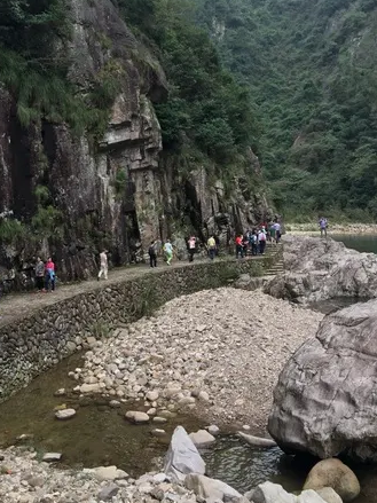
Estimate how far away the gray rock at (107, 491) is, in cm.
827.3
